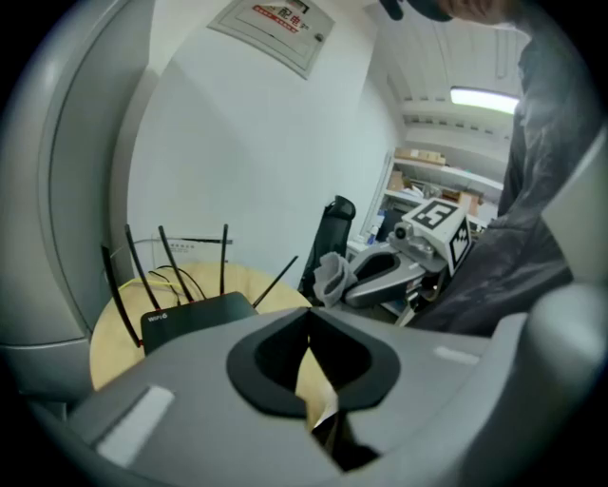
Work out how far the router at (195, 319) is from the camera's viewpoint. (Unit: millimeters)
228 mm.
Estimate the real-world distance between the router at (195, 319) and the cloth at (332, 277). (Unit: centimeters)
29.4 cm.
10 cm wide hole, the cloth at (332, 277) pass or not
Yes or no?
Yes.
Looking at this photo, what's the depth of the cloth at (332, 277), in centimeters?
14.3 cm.
